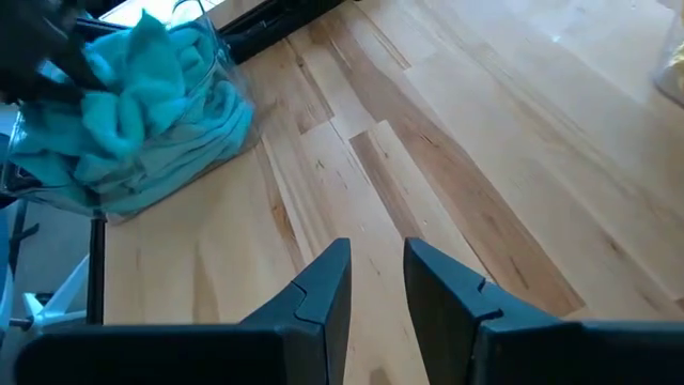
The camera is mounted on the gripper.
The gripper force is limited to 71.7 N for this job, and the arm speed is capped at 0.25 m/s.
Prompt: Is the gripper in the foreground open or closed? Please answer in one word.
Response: Open

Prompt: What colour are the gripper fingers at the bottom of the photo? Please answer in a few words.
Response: Black

Prompt: In this camera frame, is the teal towels near (139, 96) above or below where the gripper is pointing, i.e. should it move up or down?
Response: up

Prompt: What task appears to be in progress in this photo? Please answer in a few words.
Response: Handling a bag of teal fabric

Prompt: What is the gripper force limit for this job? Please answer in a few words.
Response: 71.7 N

Prompt: How far is the teal towels near (139, 96) displaced sideways from the gripper fingers in metres? Leave out the unit. Count right as positive.
Response: -0.205

Prompt: i need the depth for the teal towels near (139, 96)
Use metres. Leave out the unit.
Response: 0.318

